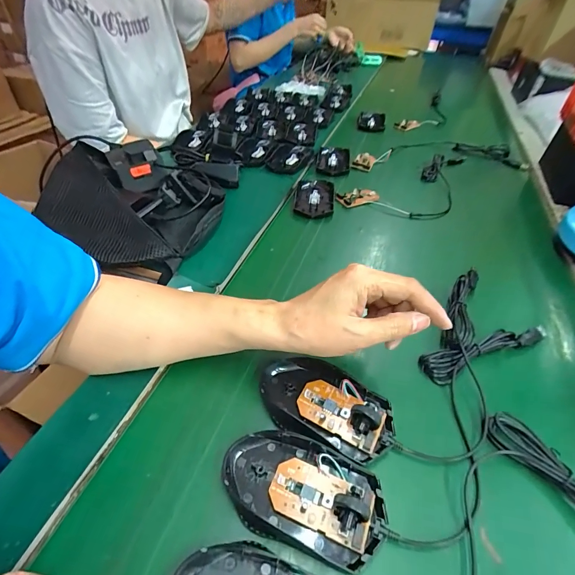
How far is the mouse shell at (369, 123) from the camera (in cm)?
80.3
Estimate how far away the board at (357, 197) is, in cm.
54.5
